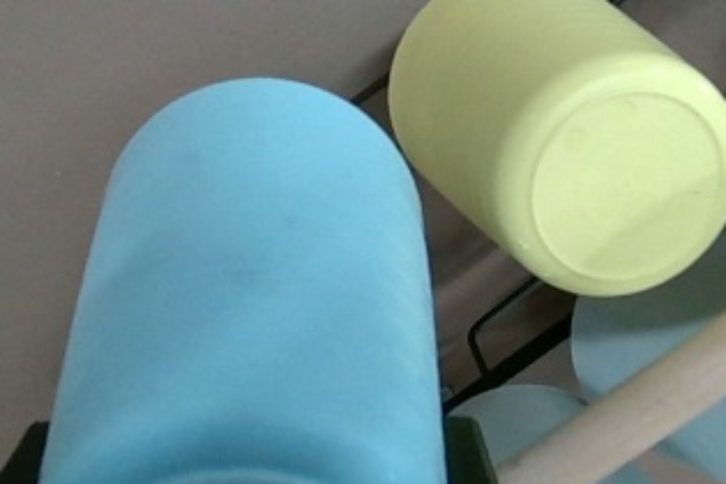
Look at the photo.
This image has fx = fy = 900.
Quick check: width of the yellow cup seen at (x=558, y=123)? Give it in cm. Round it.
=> about 6 cm
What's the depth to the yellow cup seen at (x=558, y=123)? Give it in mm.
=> about 188 mm
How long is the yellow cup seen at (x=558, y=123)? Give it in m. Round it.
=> about 0.10 m
